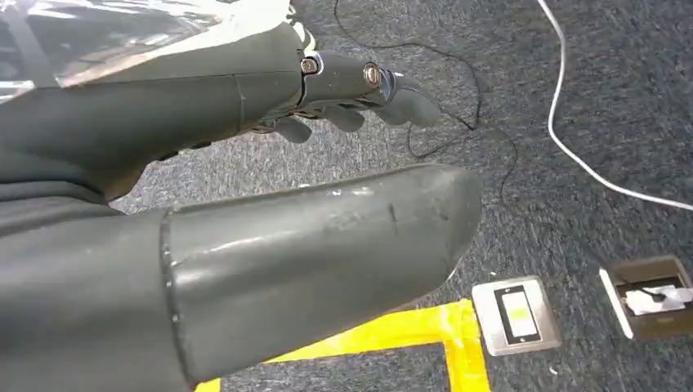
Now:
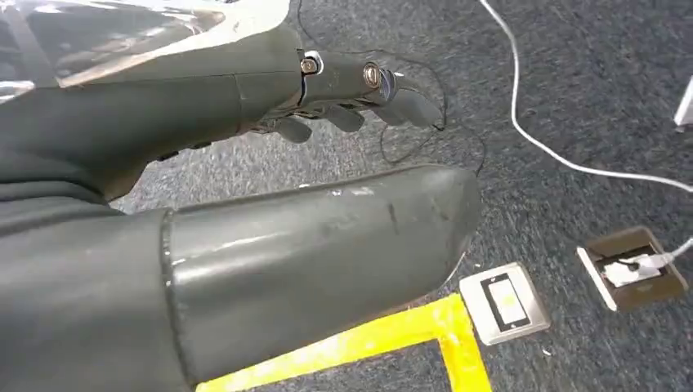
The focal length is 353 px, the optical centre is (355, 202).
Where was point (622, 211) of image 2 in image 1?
[652, 237]
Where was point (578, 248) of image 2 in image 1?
[601, 270]
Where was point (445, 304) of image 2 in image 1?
[455, 308]
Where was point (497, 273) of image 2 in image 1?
[512, 285]
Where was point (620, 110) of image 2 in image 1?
[666, 131]
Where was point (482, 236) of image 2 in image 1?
[501, 244]
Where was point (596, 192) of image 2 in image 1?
[628, 214]
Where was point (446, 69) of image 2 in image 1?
[484, 66]
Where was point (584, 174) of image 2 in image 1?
[617, 193]
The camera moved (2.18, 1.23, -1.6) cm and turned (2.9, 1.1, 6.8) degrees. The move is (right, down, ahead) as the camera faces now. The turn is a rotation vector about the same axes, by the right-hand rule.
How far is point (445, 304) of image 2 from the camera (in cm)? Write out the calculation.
Same point in image 1: (455, 308)
Lens distortion: small
With the camera's turn undone = (455, 308) rotated by (-2.9, -1.1, -6.8) degrees = (462, 315)
Shift in x = 462 - 445 = 17 px
Pixels from centre = 462 - 355 = 107 px
Depth = (focal length × move right - pixels from centre × move ahead) / shift = (353 × 2.18 - 107 × (-1.6)) / 17 = (769.54 - (-171.2)) / 17 = 940.74 / 17 = 55.3 cm
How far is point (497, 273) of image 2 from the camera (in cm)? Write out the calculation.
Same point in image 1: (512, 285)
Lens distortion: small
With the camera's turn undone = (512, 285) rotated by (-2.9, -1.1, -6.8) degrees = (516, 284)
Shift in x = 516 - 497 = 19 px
Pixels from centre = 516 - 355 = 161 px
Depth = (focal length × move right - pixels from centre × move ahead) / shift = (353 × 2.18 - 161 × (-1.6)) / 19 = (769.54 - (-257.6)) / 19 = 1027.14 / 19 = 54.1 cm
